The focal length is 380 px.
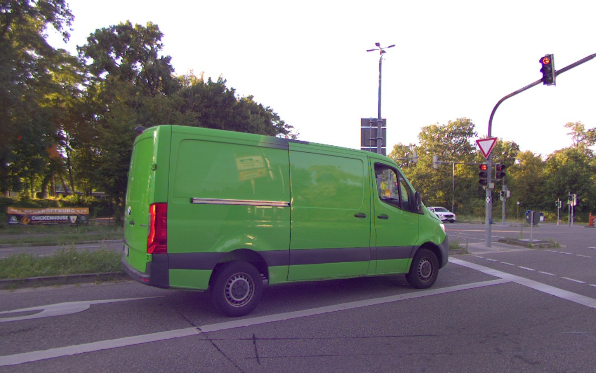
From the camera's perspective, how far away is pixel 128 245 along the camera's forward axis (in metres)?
5.00

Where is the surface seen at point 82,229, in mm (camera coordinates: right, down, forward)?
(-9753, 1881, 16742)

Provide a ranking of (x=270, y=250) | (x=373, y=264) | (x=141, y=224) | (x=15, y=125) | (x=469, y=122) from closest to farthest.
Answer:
(x=141, y=224) < (x=270, y=250) < (x=373, y=264) < (x=15, y=125) < (x=469, y=122)

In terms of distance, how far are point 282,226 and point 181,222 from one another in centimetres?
141

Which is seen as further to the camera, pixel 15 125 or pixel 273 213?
pixel 15 125

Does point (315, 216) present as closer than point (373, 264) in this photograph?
Yes

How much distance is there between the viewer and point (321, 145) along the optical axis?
580 centimetres

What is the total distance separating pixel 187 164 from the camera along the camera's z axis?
4.62 m

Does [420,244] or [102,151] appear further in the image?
[102,151]

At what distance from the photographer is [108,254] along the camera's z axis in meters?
7.14

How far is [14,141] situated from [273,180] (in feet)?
68.7

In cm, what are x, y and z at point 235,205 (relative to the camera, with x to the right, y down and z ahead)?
(-81, 23, 484)

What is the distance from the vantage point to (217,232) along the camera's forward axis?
4.70 metres

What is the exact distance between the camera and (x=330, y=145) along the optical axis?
5.88 metres

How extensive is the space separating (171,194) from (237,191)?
2.79 feet

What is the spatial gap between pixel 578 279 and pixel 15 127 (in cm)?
2368

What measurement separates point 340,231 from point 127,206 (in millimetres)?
3050

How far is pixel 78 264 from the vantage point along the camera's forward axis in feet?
21.9

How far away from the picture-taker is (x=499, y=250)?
41.0ft

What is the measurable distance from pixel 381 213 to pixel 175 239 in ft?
11.2

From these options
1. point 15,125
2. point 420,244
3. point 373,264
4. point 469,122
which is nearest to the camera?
point 373,264

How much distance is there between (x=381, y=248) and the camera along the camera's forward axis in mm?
6185

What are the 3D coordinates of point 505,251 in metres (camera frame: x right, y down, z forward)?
(6.51, 1.97, 12.34)
